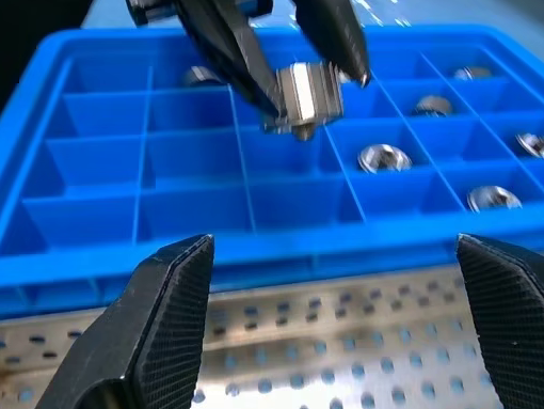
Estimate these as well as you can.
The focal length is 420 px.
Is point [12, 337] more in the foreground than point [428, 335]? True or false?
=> true
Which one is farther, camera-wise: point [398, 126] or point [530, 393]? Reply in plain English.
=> My answer is point [398, 126].
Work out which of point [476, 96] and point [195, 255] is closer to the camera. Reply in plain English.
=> Looks like point [195, 255].
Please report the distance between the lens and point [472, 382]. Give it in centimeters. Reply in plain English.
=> 19 cm.
